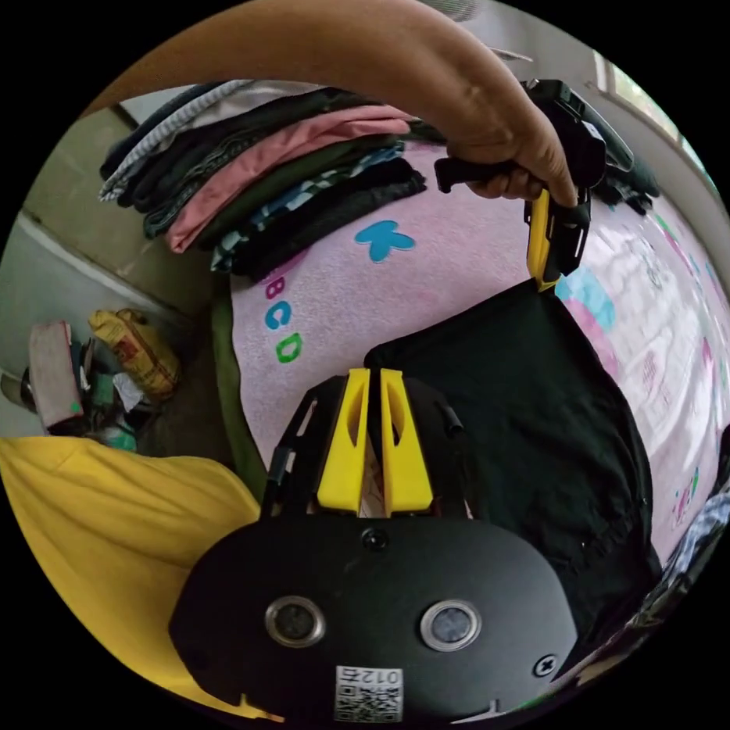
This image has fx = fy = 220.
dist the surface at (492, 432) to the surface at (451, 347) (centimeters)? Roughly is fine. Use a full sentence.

A straight line from the surface at (492, 432) to the surface at (451, 347) would be 8 centimetres long.

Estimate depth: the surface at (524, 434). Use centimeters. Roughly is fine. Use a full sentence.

The camera's distance to the surface at (524, 434) comes out to 15 centimetres.

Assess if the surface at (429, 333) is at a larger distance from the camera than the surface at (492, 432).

Yes.

